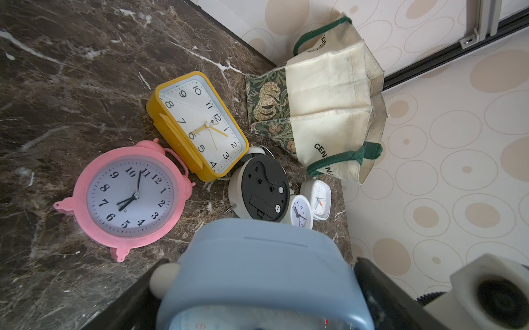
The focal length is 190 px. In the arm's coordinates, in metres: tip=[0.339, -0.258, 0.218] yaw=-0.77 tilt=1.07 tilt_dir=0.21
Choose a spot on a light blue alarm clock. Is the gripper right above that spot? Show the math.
Light blue alarm clock: at (247, 292)
Where the gripper would land: (146, 250)
Offset right in the image ≈ -0.025 m (measured parallel to the ground, though from here the point appears right of the landing spot)
Offset up in the image ≈ -0.002 m
Image right, in the arm's axes = (cos(yaw), sin(yaw)) = (cos(-0.77), sin(-0.77)) = (0.718, -0.696)
Image up, in the arm's axes = (-sin(yaw), cos(yaw)) = (0.696, 0.718)
Move = offset right · image right + offset up · image up = -0.025 · (0.718, -0.696) + (-0.002) · (0.696, 0.718) = (-0.019, 0.016) m
Target = tip + move = (0.339, -0.258) + (-0.019, 0.016) = (0.320, -0.242) m
Distance to move = √((-0.019)² + 0.016²) = 0.025 m
Lined up (within 0.02 m)? 0.025 ≥ 0.02, so no
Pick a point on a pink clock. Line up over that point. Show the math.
Pink clock: at (133, 189)
Where the gripper would land: (146, 250)
Offset right in the image ≈ -0.032 m
Offset up in the image ≈ 0.063 m
Image right, in the arm's axes = (cos(yaw), sin(yaw)) = (cos(-0.77), sin(-0.77)) = (0.718, -0.696)
Image up, in the arm's axes = (-sin(yaw), cos(yaw)) = (0.696, 0.718)
Move = offset right · image right + offset up · image up = -0.032 · (0.718, -0.696) + 0.063 · (0.696, 0.718) = (0.021, 0.068) m
Target = tip + move = (0.339, -0.258) + (0.021, 0.068) = (0.360, -0.190) m
Distance to move = √(0.021² + 0.068²) = 0.071 m
Already lined up (within 0.02 m)? 0.071 ≥ 0.02, so no
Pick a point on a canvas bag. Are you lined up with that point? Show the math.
Canvas bag: at (316, 107)
Where the gripper would land: (146, 250)
Offset right in the image ≈ 0.214 m
Offset up in the image ≈ 0.234 m
Image right, in the arm's axes = (cos(yaw), sin(yaw)) = (cos(-0.77), sin(-0.77)) = (0.718, -0.696)
Image up, in the arm's axes = (-sin(yaw), cos(yaw)) = (0.696, 0.718)
Move = offset right · image right + offset up · image up = 0.214 · (0.718, -0.696) + 0.234 · (0.696, 0.718) = (0.317, 0.019) m
Target = tip + move = (0.339, -0.258) + (0.317, 0.019) = (0.656, -0.239) m
Distance to move = √(0.317² + 0.019²) = 0.318 m
Lined up (within 0.02 m)? 0.318 ≥ 0.02, so no
